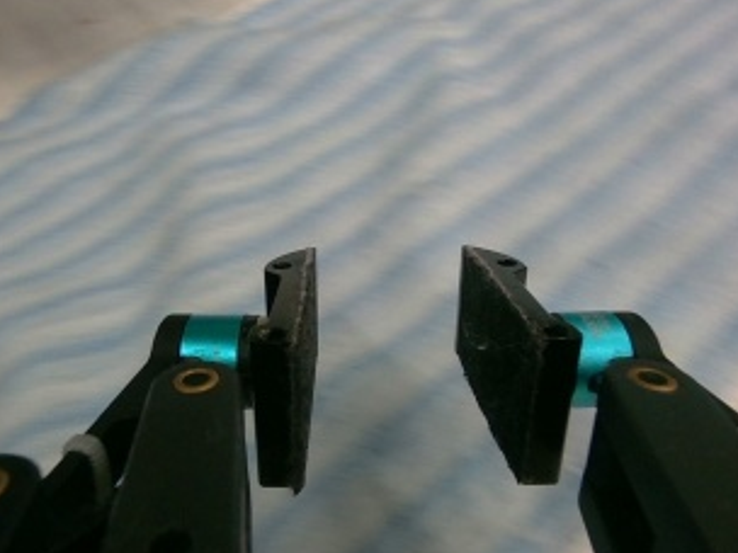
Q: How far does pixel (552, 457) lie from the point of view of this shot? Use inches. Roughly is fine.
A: It's about 3 in away.
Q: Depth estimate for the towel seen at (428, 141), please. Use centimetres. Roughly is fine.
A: Around 19 cm.
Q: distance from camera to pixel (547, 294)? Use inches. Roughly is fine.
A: Close to 6 in.
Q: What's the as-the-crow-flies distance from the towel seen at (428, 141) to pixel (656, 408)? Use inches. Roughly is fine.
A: Close to 6 in.
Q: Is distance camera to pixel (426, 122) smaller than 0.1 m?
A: no
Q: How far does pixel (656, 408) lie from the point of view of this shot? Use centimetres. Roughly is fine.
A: Estimated at 6 cm.
